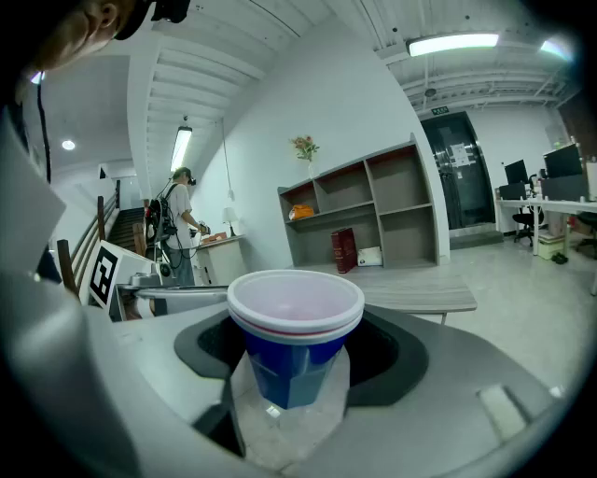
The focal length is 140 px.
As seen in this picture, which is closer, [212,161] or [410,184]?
[410,184]

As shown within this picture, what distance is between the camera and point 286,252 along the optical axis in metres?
1.266

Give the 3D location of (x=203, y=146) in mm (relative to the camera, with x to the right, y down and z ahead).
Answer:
(-1782, -1696, 2070)

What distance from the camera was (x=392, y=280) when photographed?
0.523m

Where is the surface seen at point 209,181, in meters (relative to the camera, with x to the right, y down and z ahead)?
(-1.552, -0.955, 2.109)

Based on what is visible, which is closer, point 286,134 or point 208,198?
point 286,134

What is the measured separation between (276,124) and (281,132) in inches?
4.45

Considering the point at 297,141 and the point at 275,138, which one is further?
the point at 275,138

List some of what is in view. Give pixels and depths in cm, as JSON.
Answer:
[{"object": "cup", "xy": [294, 351], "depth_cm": 5.1}]

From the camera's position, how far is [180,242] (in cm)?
99.8

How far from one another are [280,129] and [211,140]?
1.757 meters

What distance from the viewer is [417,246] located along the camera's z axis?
63.1 cm

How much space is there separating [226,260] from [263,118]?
1.450 meters

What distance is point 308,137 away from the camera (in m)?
0.733

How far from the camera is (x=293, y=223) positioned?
1085mm

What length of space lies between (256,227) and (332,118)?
120.4 cm

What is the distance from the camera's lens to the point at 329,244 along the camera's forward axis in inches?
38.20

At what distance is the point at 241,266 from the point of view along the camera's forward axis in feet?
4.389
